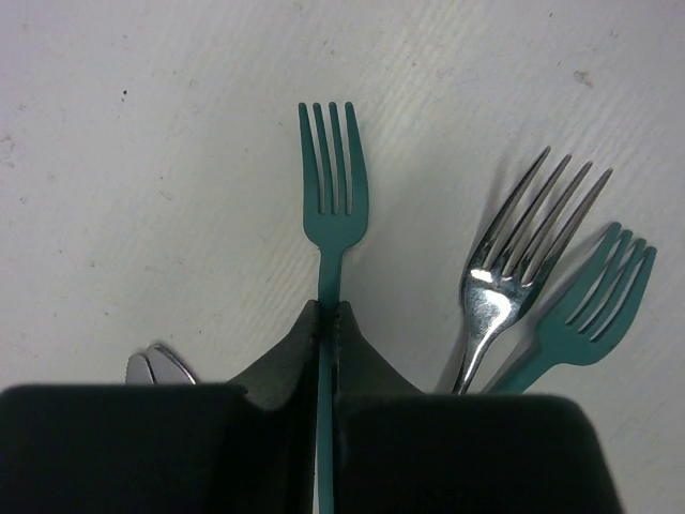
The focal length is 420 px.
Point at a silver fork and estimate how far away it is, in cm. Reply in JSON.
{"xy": [507, 270], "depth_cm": 14.3}
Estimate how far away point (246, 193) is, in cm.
15.3
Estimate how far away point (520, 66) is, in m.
0.132
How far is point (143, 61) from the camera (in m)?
0.150
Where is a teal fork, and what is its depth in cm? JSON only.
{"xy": [591, 318], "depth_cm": 14.2}
